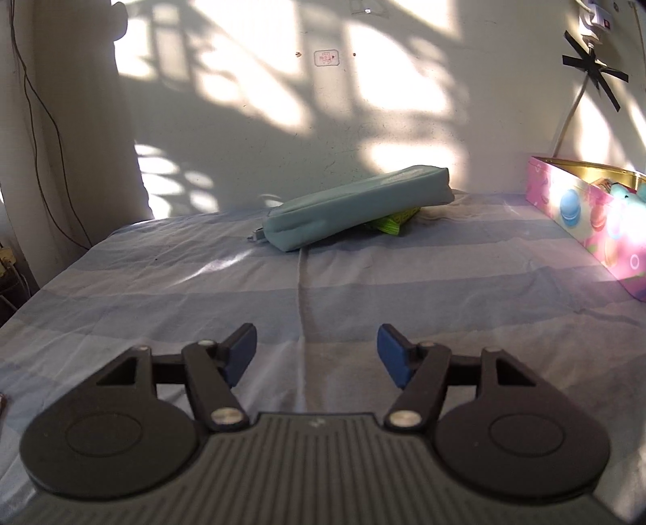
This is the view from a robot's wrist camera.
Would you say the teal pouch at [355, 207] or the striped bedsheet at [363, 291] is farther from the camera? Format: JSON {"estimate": "teal pouch"}
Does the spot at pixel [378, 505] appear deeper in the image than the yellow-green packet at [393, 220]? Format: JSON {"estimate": false}
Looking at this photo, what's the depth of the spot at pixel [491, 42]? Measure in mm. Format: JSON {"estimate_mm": 308}
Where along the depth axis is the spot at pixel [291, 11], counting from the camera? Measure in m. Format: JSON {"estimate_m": 0.314}
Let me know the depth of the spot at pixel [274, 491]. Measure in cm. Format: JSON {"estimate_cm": 4.0}
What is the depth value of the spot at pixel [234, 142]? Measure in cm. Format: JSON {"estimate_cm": 42.0}
